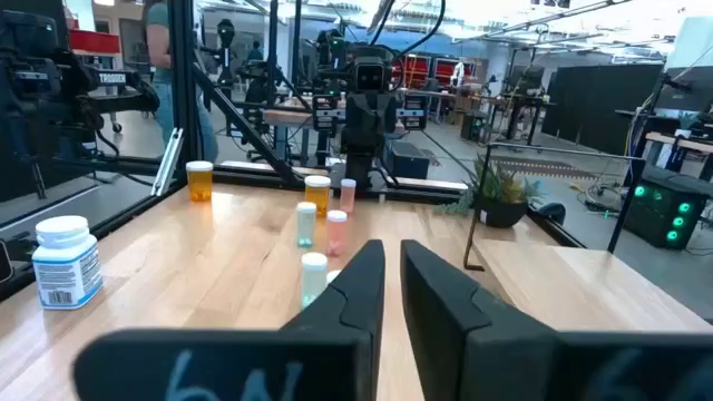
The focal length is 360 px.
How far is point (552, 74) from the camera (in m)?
4.770
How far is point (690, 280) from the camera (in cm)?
253.6
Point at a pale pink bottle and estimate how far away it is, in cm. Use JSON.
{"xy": [335, 216], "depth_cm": 49.4}
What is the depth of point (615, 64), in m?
4.455
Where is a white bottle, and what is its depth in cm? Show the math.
Location: (65, 256)
Opposite edges: (60, 217), (72, 309)
Apparent size = sqrt((72 - 60)^2 + (309 - 217)^2) = 93 px
Real size: about 9.1 cm
Distance from the camera = focal length * real size / apparent size = 360 * 9.1 / 93 = 35.2 cm
